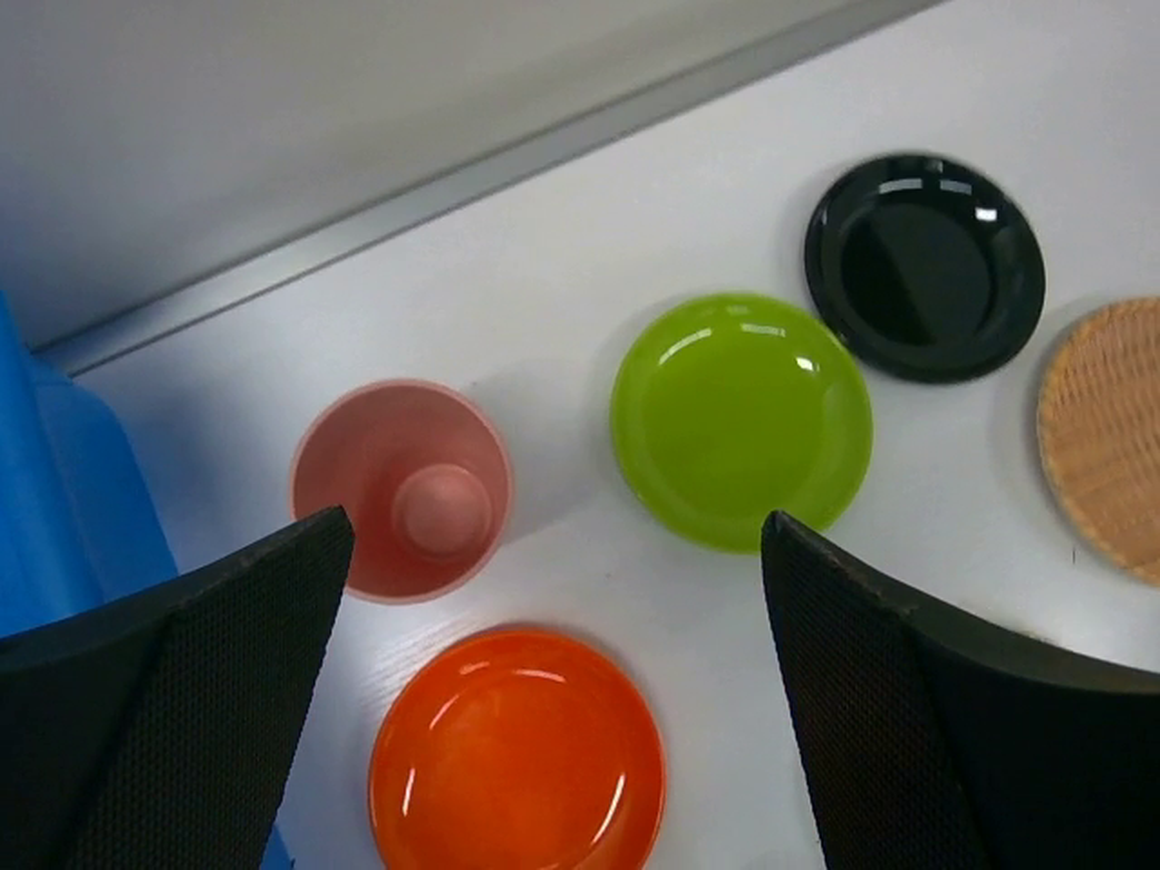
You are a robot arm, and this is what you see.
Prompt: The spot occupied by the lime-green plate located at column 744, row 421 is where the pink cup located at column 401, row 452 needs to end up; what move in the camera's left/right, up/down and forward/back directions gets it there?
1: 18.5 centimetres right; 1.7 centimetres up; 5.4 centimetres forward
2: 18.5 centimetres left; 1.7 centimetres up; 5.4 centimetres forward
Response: 1: 18.5 centimetres right; 1.7 centimetres up; 5.4 centimetres forward

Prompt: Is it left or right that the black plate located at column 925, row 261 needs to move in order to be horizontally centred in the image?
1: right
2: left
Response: 2: left

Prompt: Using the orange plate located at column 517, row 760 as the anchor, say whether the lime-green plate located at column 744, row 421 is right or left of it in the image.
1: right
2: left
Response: 1: right

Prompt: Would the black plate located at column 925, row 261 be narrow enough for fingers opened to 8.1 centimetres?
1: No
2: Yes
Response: 1: No

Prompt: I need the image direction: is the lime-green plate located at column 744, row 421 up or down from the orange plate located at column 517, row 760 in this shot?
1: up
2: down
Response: 1: up

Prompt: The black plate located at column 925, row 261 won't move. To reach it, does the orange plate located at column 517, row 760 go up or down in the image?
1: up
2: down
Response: 1: up

